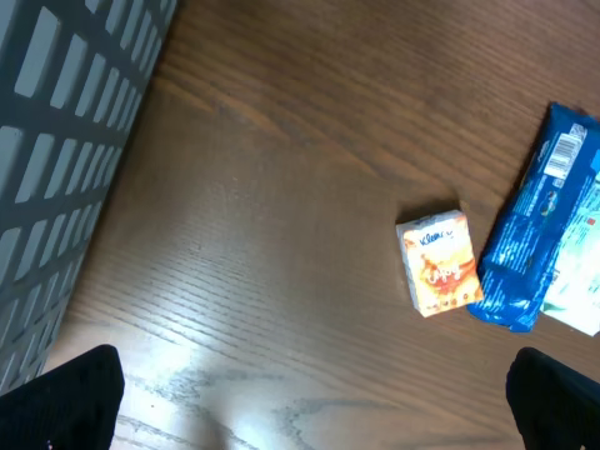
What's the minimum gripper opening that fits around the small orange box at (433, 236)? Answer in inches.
around 2.2 inches
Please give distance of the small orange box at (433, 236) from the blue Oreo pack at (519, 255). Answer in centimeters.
around 7.9 centimeters
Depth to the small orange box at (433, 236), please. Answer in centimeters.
around 31.2 centimeters
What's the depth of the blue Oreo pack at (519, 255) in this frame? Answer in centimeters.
around 32.9 centimeters
